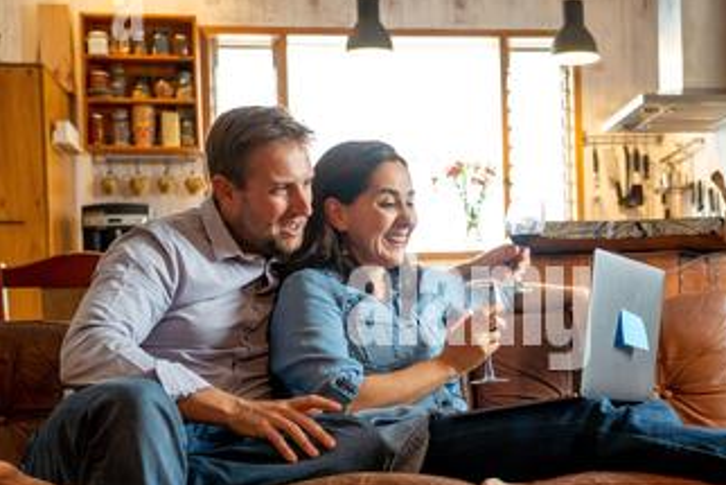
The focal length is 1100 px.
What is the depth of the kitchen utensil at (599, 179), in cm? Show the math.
Opposite edges: (597, 148), (599, 216)
Physical span ≈ 40.4 cm
Span in the image = √((599 − 597)² + (216 − 148)²) = 68 px
Depth = focal length × physical span / span in the image = 1100 × 40.4 / 68 = 653.5 cm
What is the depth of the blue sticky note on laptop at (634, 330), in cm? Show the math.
Opposite edges: (631, 311), (631, 351)
Physical span ≈ 7.2 cm
Span in the image = 351 − 311 = 40 px
Depth = focal length × physical span / span in the image = 1100 × 7.2 / 40 = 198.0 cm
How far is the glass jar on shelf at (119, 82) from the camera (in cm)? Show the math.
Opposite edges: (118, 64), (117, 97)
Physical span ≈ 18.5 cm
Span in the image = √((118 − 117)² + (97 − 64)²) = 33 px
Depth = focal length × physical span / span in the image = 1100 × 18.5 / 33 = 616.7 cm
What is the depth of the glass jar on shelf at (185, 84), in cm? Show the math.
Opposite edges: (185, 69), (183, 99)
Physical span ≈ 16.9 cm
Span in the image = √((185 − 183)² + (99 − 69)²) = 30 px
Depth = focal length × physical span / span in the image = 1100 × 16.9 / 30 = 619.7 cm
